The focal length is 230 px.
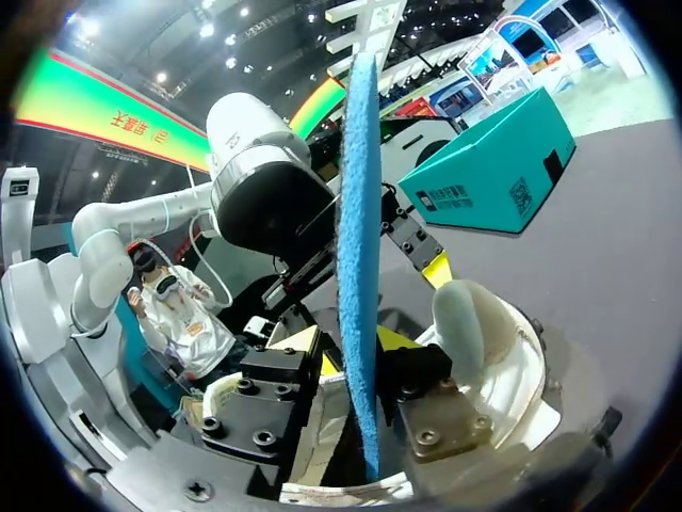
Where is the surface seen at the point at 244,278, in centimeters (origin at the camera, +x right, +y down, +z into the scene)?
(-118.5, 38.5, 243.7)

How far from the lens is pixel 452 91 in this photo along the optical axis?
5.64 meters

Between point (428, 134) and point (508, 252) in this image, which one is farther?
point (428, 134)

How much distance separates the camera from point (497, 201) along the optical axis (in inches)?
10.27

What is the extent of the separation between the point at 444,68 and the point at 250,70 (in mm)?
6553

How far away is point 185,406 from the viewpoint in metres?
1.03

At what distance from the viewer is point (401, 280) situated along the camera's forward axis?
430 millimetres

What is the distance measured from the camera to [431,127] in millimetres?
2428

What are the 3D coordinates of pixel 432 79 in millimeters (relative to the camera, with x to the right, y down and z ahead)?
(3054, -5909, 6012)

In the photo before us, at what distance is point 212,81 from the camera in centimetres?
382.8

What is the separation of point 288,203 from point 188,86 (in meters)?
6.43

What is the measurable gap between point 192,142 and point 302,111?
3.32m

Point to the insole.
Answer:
[361,268]

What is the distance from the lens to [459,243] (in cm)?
37.1

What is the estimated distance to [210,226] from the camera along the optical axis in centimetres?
56.7

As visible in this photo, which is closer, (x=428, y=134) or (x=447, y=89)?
(x=428, y=134)

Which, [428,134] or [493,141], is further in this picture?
[428,134]

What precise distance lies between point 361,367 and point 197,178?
735.9cm
